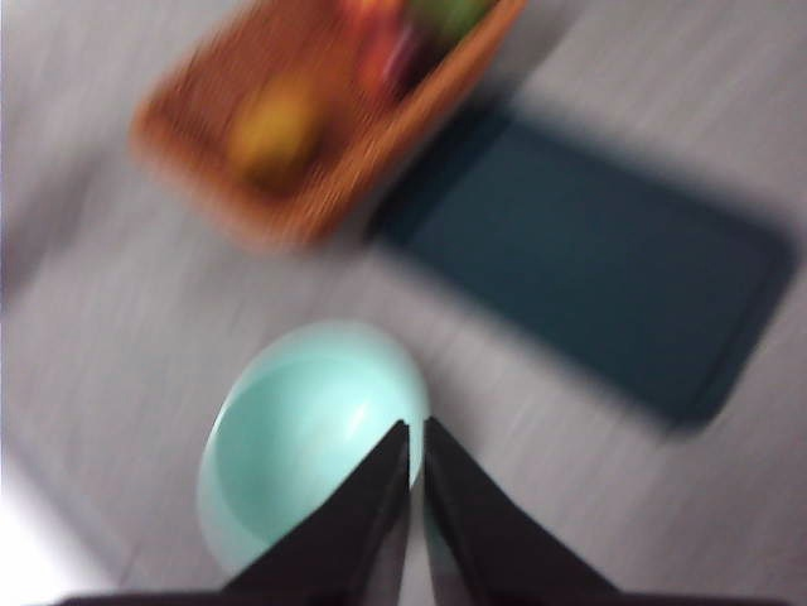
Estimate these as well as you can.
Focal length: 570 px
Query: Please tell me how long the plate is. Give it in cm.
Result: around 27.1 cm
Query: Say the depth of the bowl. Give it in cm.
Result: around 36.6 cm
